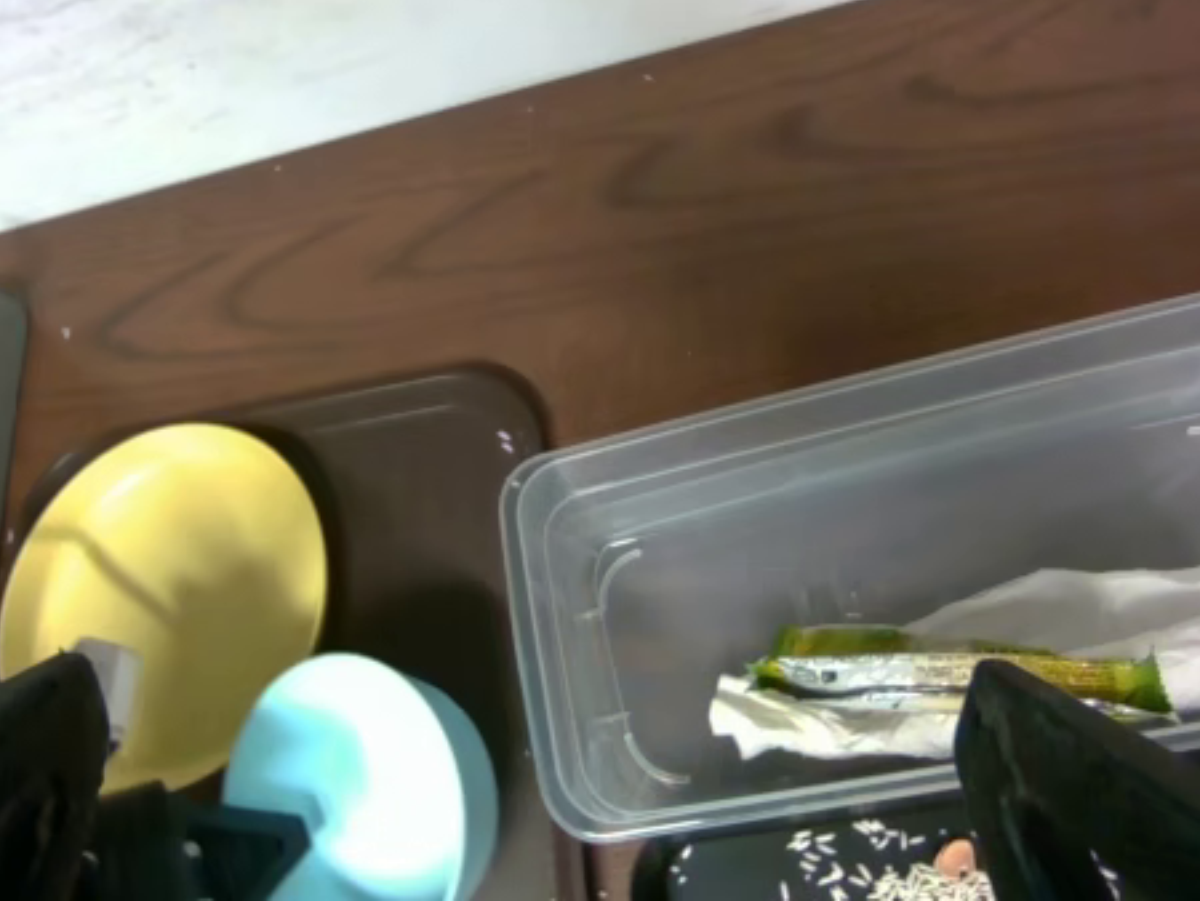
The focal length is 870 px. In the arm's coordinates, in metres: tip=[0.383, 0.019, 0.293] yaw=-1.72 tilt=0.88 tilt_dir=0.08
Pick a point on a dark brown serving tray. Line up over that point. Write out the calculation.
Dark brown serving tray: pixel (401, 449)
Going straight down, the gripper lands at: (707, 787)
Offset right in the image: about -0.145 m
Offset up in the image: about 0.161 m
Image right, in the arm's axes = (cos(yaw), sin(yaw)) = (cos(-1.72), sin(-1.72)) = (-0.149, -0.989)
Image up, in the arm's axes = (-sin(yaw), cos(yaw)) = (0.989, -0.149)
Move = offset right * image right + offset up * image up = -0.145 * (-0.149, -0.989) + 0.161 * (0.989, -0.149) = (0.181, 0.119) m
Goal = tip + move = (0.383, 0.019) + (0.181, 0.119) = (0.564, 0.138) m
Length of the move = sqrt(0.181^2 + 0.119^2) = 0.217 m
Lined up before moving (within 0.02 m)? 0.217 >= 0.02, so no
